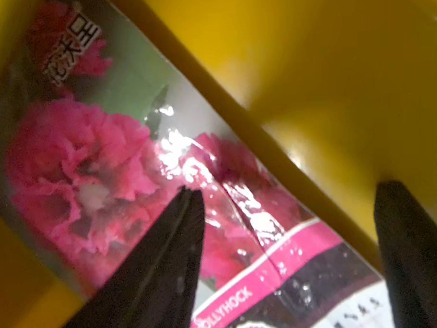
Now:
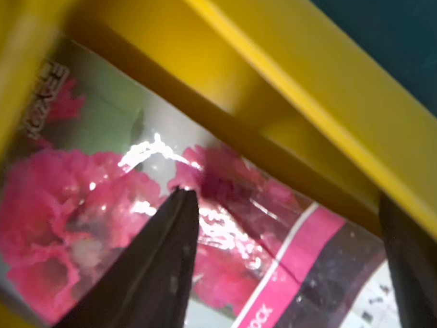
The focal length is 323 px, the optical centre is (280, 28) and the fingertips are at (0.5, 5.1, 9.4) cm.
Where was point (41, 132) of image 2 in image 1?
[64, 81]
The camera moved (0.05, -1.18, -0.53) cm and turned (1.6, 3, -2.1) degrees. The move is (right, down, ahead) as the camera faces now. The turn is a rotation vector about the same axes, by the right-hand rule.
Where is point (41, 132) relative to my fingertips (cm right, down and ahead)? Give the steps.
Same point in image 1: (64, 81)
Lens distortion: small, but non-square pixels can throw off triangulation
Depth ≈ 11.2 cm
Right of the camera ≈ -8.3 cm
Down from the camera ≈ 3.4 cm
From the fingertips = (right, down, depth) - fingertips = (-8.3, 3.4, 11.2) - (0.5, 5.1, 9.4) = (-8.8, -1.7, 1.8) cm
If I closed now, would that point be between the fingertips? no
